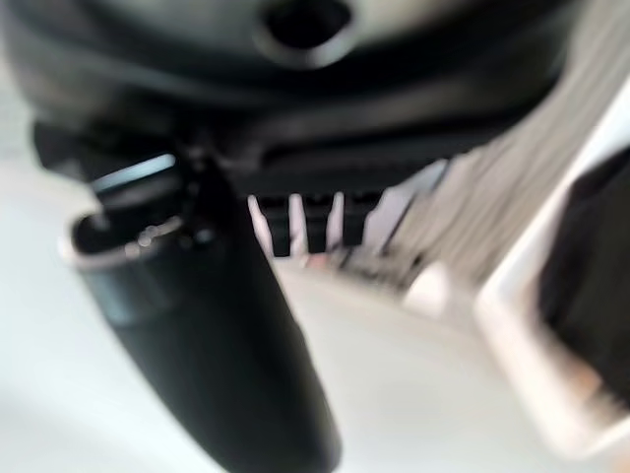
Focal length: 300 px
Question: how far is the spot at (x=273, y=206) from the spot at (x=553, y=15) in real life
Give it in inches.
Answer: Around 4 in, point to point.

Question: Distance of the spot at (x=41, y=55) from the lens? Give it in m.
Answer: Somewhere near 0.04 m.

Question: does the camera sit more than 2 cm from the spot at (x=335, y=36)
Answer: Yes

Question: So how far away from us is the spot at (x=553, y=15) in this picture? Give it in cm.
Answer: About 4 cm from the camera.

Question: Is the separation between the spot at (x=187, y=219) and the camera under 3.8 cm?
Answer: No

